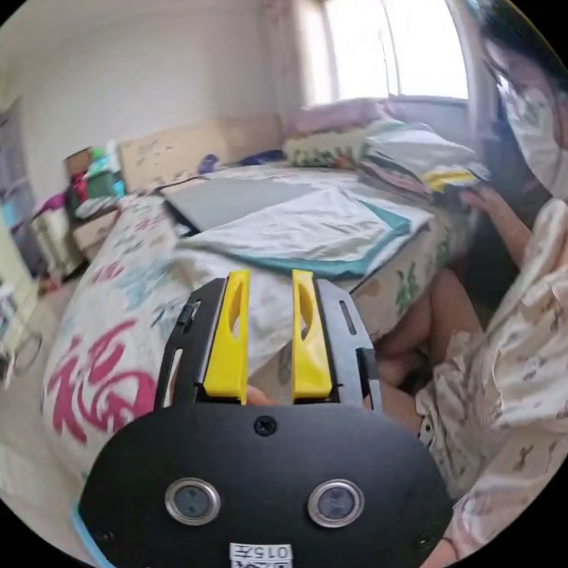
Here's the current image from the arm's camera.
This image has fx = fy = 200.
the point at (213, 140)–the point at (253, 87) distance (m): 1.15
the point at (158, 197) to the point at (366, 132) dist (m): 1.95
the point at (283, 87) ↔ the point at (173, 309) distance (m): 3.38
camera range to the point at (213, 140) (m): 2.35
